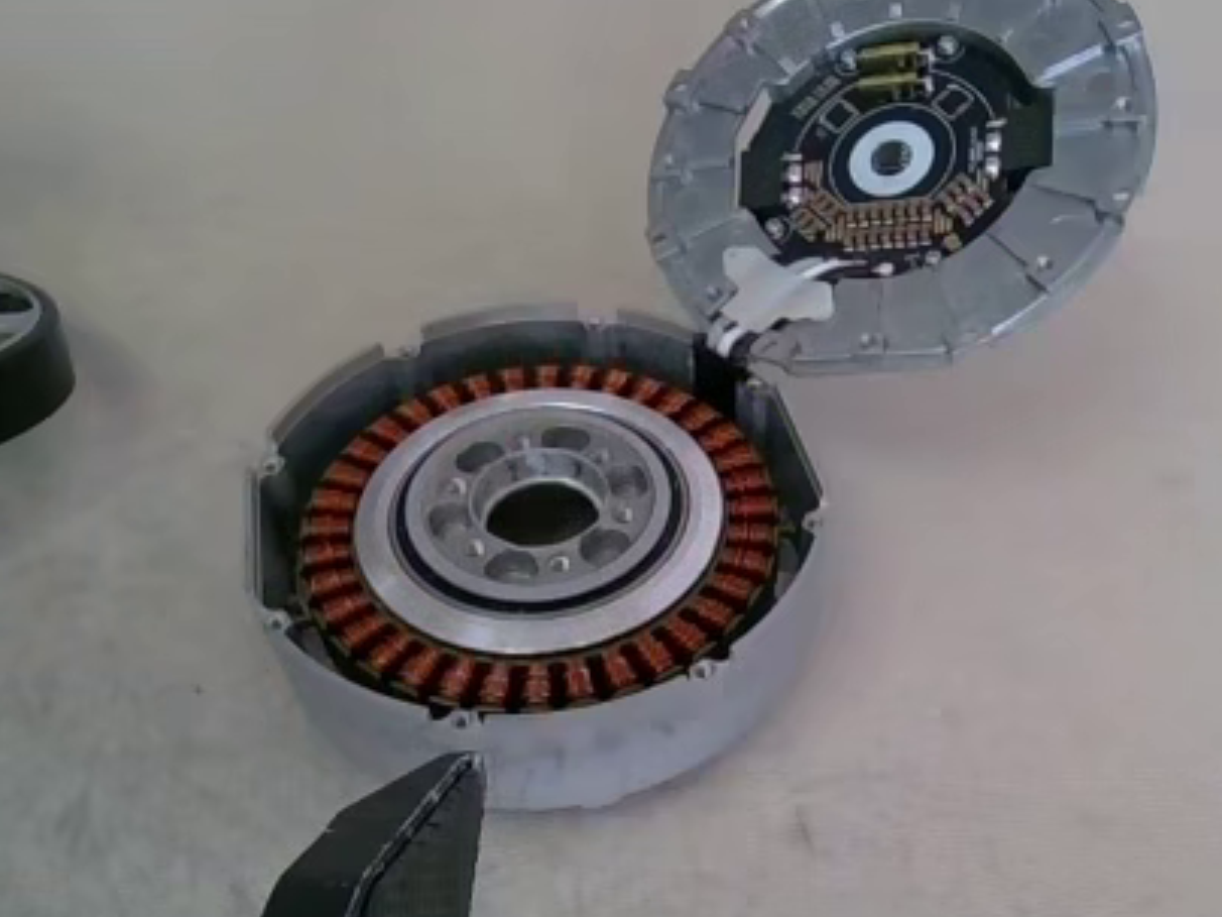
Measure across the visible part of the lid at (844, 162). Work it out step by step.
True size ≈ 9.0 cm
Edge pixels: (652, 196), (1153, 110)
Size in pixels = √((1153 - 652)² + (196 - 110)²) = 508 px
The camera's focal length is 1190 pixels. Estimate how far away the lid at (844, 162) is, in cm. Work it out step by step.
Depth = focal length × true size / size in pixels = 1190 × 9.0 / 508 = 21.1 cm
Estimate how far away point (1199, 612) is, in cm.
21.1
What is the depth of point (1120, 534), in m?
0.22
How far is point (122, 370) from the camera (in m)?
0.25
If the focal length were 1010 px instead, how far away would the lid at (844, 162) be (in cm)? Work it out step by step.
Depth = focal length × true size / size in pixels = 1010 × 9.0 / 508 = 17.9 cm
